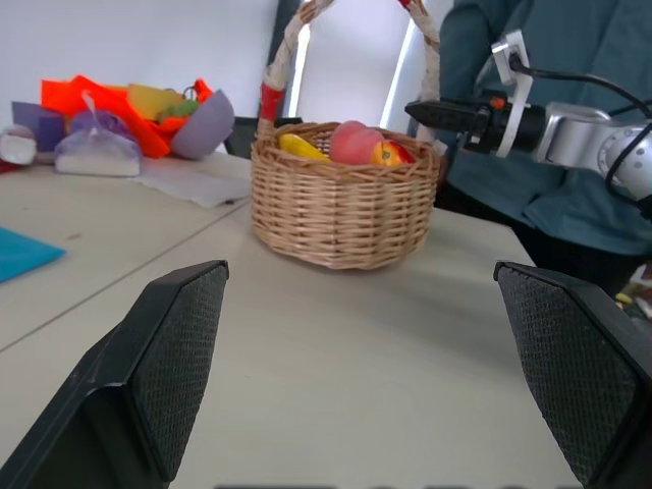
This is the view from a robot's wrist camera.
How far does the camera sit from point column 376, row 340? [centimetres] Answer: I'd say 28.9 centimetres.
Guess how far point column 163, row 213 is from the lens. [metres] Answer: Around 0.433 metres.
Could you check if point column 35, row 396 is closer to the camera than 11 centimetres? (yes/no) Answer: no
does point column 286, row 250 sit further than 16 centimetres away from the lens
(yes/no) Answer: yes
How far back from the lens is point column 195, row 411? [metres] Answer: About 0.080 metres from the camera.
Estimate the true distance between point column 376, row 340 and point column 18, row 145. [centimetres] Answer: Straight line: 45.2 centimetres.
